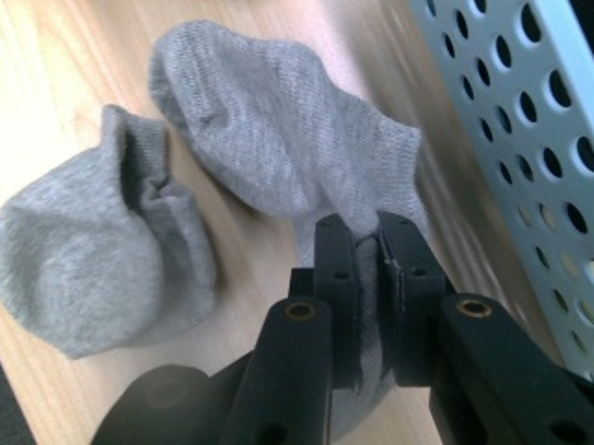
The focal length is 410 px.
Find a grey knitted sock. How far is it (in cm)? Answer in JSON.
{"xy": [93, 253], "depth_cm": 13.8}
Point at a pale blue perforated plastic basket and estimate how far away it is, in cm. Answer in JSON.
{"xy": [563, 165], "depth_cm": 9.4}
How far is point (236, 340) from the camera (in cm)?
15.8
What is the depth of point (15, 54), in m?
0.158
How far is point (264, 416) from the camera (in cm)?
5.0
